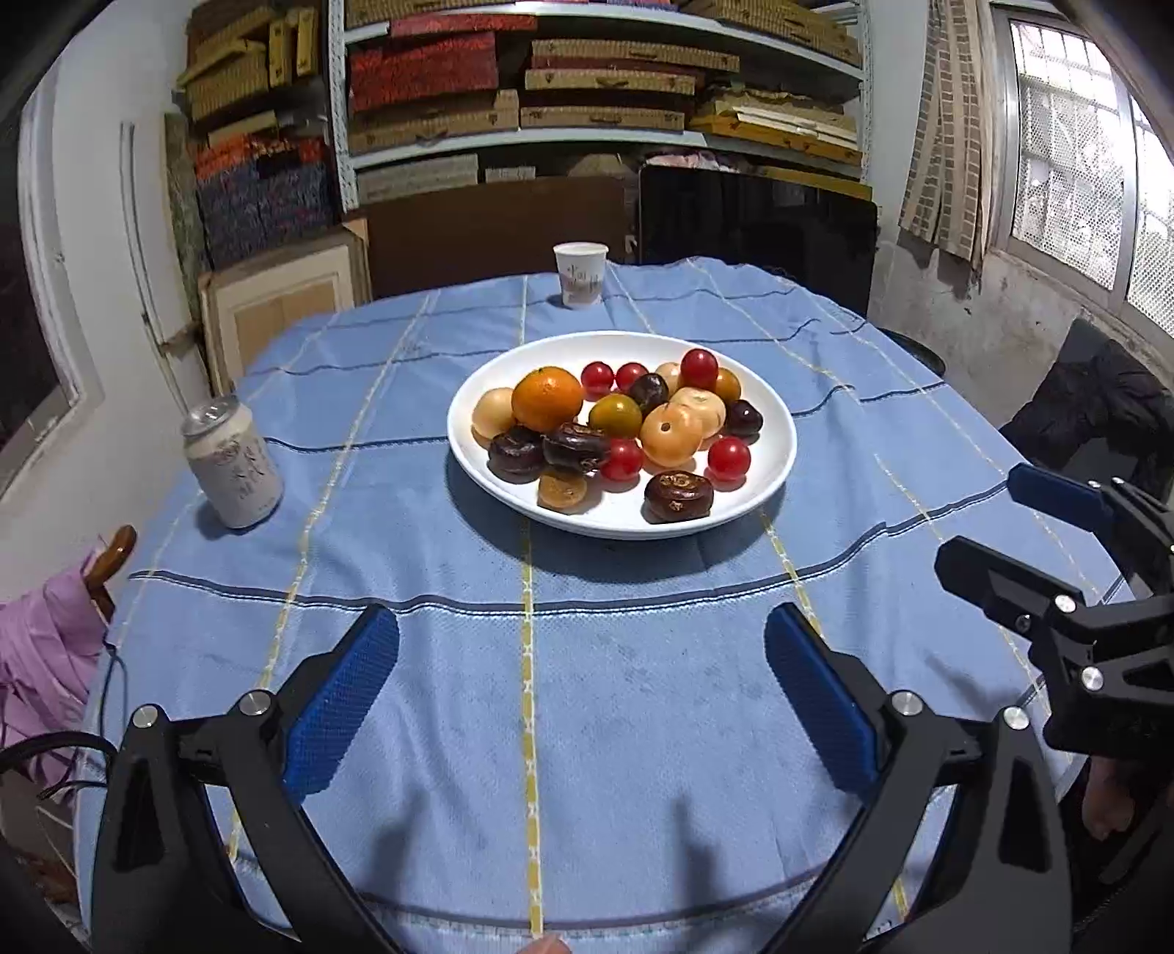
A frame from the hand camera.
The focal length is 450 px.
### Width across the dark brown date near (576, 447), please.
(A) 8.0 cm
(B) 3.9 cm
(B)

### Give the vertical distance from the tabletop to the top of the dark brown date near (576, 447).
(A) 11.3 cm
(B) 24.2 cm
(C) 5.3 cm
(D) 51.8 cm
(C)

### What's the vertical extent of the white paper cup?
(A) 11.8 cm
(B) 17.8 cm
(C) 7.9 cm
(C)

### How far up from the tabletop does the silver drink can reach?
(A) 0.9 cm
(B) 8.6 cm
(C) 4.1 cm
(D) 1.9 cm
(B)

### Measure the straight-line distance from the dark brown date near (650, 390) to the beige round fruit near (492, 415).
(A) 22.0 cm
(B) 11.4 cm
(B)

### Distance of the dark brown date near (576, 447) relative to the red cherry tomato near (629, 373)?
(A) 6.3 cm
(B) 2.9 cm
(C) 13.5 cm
(C)

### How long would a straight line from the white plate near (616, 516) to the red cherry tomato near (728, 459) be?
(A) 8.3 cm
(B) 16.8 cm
(A)

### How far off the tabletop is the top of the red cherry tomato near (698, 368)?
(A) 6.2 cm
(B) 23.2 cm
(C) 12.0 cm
(A)

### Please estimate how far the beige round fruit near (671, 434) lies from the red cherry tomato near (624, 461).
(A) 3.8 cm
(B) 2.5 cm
(A)

